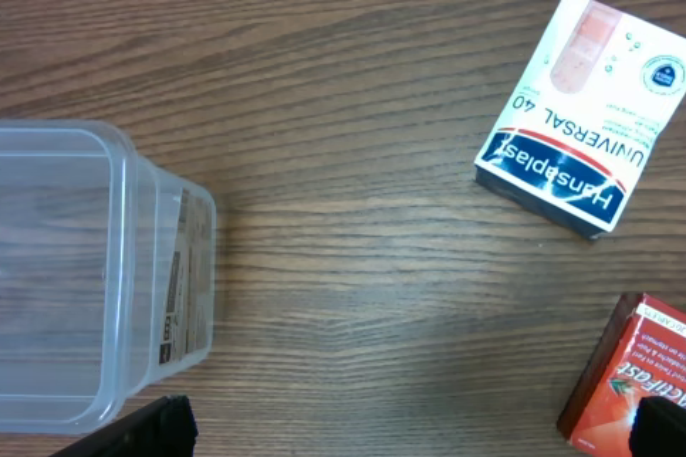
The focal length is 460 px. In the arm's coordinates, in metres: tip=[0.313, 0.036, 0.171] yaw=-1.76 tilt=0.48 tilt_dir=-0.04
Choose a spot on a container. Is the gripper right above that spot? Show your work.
Container: pixel (87, 226)
Where the gripper would land: (430, 325)
Error right in the picture ≈ -0.225 m
Error up in the picture ≈ 0.060 m
Picture right, in the arm's axes = (cos(yaw), sin(yaw)) = (cos(-1.76), sin(-1.76)) = (-0.188, -0.982)
Picture up, in the arm's axes = (-sin(yaw), cos(yaw)) = (0.982, -0.188)
Move = error right × picture right + error up × picture up = -0.225 × (-0.188, -0.982) + 0.060 × (0.982, -0.188) = (0.101, 0.210) m
Target = tip + move = (0.313, 0.036) + (0.101, 0.210) = (0.414, 0.246) m
Distance to move = √(0.101² + 0.210²) = 0.233 m
Lined up (within 0.02 m)? 0.233 ≥ 0.02, so no
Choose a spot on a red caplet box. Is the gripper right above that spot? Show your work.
Red caplet box: pixel (663, 355)
Where the gripper would land: (430, 325)
Error right in the picture ≈ 0.119 m
Error up in the picture ≈ -0.009 m
Picture right, in the arm's axes = (cos(yaw), sin(yaw)) = (cos(-1.76), sin(-1.76)) = (-0.188, -0.982)
Picture up, in the arm's axes = (-sin(yaw), cos(yaw)) = (0.982, -0.188)
Move = error right × picture right + error up × picture up = 0.119 × (-0.188, -0.982) + (-0.009) × (0.982, -0.188) = (-0.031, -0.115) m
Target = tip + move = (0.313, 0.036) + (-0.031, -0.115) = (0.282, -0.079) m
Distance to move = √((-0.031)² + (-0.115)²) = 0.119 m
Lined up (within 0.02 m)? 0.119 ≥ 0.02, so no
